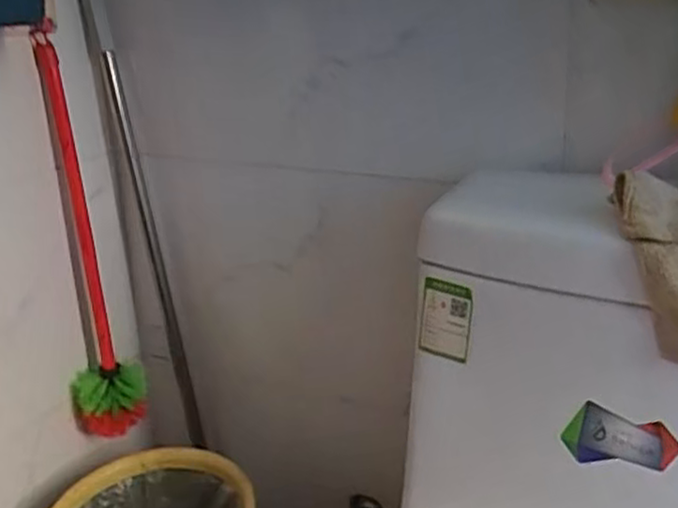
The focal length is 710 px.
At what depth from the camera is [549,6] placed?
76.7 cm

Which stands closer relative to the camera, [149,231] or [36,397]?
[36,397]

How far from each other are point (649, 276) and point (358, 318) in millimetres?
505

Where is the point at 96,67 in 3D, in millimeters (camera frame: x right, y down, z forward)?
(-307, -237, 917)

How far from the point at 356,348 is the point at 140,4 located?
530 mm

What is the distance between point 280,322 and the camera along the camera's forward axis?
0.986 metres

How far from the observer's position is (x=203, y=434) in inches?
41.56

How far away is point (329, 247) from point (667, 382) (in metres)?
0.482

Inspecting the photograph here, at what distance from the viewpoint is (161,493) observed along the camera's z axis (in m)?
0.948

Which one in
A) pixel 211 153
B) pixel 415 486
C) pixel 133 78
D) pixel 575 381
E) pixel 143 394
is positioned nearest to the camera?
pixel 575 381

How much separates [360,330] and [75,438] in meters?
0.405

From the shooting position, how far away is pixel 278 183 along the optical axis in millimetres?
870

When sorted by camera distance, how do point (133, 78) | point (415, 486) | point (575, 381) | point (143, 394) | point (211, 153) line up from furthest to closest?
point (133, 78) > point (143, 394) > point (211, 153) > point (415, 486) > point (575, 381)

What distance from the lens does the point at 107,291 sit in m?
1.033

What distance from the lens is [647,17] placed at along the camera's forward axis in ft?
2.208

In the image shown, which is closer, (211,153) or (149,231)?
(211,153)

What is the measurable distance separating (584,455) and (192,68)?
75.1 centimetres

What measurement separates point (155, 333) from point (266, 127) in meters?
0.335

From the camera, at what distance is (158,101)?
3.736 feet

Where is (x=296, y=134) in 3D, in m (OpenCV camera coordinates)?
(-0.060, -0.171, 1.016)

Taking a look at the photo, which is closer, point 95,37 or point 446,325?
point 446,325

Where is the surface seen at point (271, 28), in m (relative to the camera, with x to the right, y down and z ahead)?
(-0.078, -0.262, 0.818)

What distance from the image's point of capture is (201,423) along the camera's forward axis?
3.470ft
